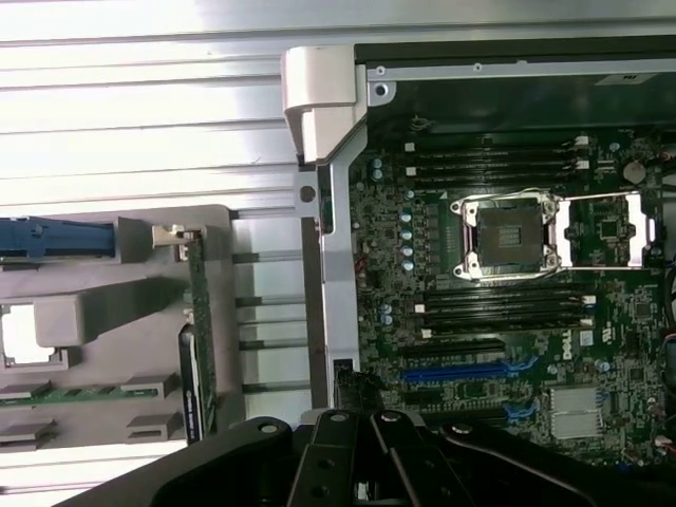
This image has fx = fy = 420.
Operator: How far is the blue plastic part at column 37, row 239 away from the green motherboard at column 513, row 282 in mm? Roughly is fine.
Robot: 354 mm
